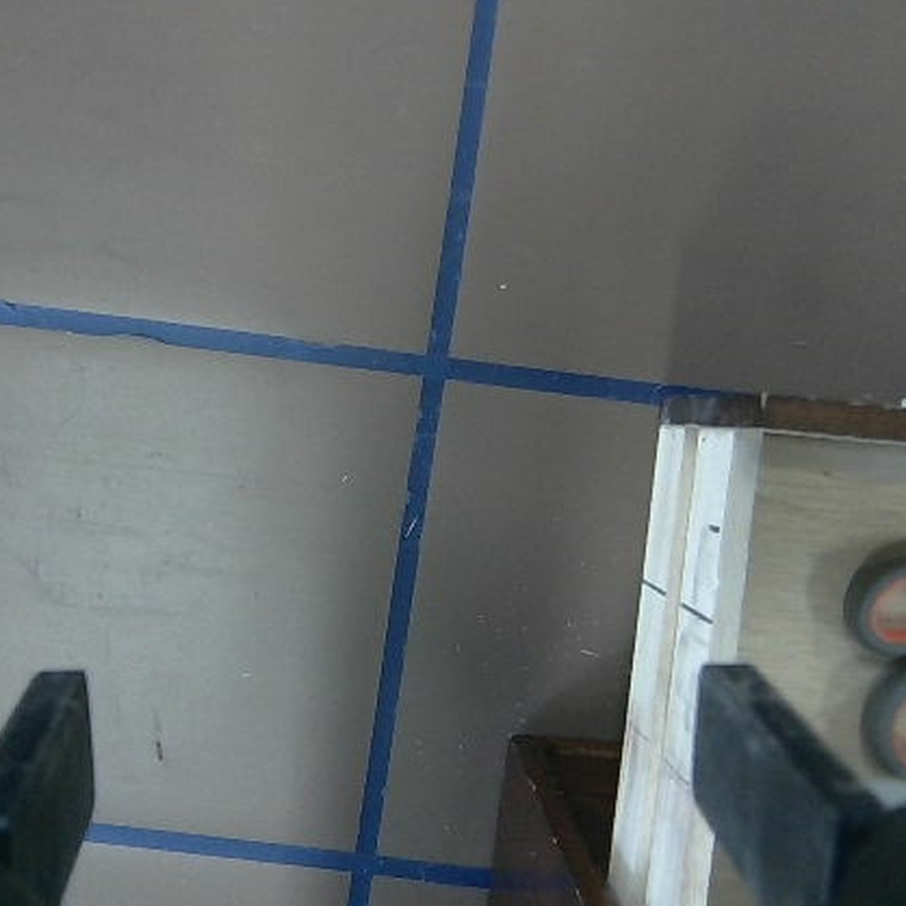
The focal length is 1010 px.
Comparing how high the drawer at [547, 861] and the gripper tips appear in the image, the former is lower.
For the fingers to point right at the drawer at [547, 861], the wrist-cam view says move down.
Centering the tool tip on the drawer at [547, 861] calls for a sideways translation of 7.0 cm to the right.
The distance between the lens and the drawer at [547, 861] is 38.4 cm.
